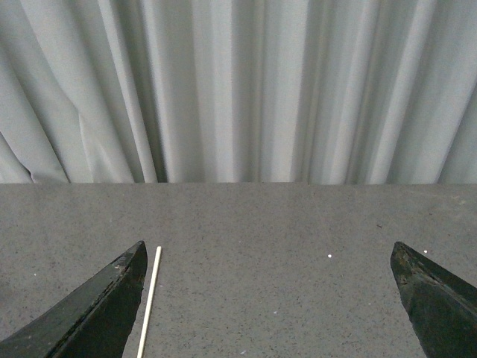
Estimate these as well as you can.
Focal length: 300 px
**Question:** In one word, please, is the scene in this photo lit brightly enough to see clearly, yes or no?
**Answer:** Yes

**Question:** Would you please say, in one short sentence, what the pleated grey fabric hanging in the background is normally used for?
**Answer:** It is normally used as a curtain to block light or give privacy.

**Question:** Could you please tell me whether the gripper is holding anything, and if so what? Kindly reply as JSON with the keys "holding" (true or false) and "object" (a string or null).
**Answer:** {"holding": false, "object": null}

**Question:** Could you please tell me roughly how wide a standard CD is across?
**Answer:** About 12 centimetres

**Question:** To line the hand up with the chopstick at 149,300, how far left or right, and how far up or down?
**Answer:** 13.2 centimetres to the left and 27.6 centimetres down

